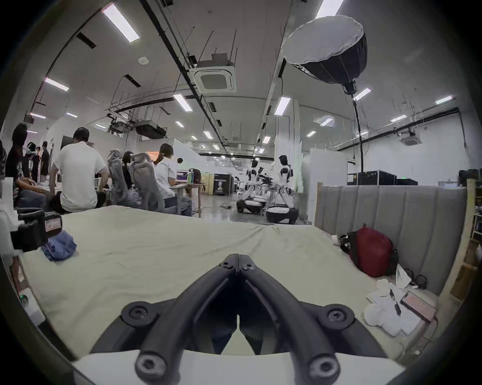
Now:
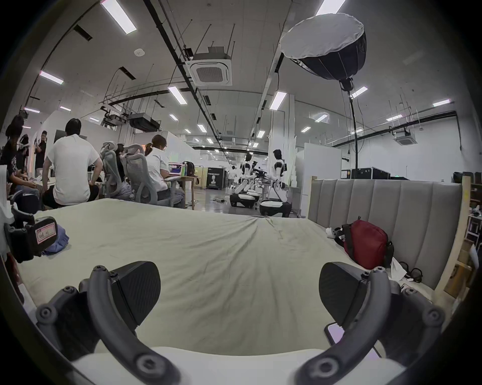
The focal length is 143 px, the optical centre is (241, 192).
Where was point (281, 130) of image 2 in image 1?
[286, 135]
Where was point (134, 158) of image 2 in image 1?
[141, 166]
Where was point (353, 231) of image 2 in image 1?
[359, 239]
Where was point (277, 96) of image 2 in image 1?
[281, 101]
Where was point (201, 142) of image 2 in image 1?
[208, 149]
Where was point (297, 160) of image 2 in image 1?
[303, 165]
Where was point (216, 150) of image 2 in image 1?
[222, 156]
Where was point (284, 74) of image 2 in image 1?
[287, 79]
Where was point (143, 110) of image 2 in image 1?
[149, 117]
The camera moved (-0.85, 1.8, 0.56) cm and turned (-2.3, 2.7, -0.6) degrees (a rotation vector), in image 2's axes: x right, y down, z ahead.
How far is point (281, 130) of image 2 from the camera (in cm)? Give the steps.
Same point in image 1: (286, 135)
Lens distortion: too large to triangulate
Depth ≈ 585.9 cm
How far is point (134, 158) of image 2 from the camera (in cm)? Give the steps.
Same point in image 1: (141, 166)
Lens distortion: too large to triangulate
Depth ≈ 112.1 cm
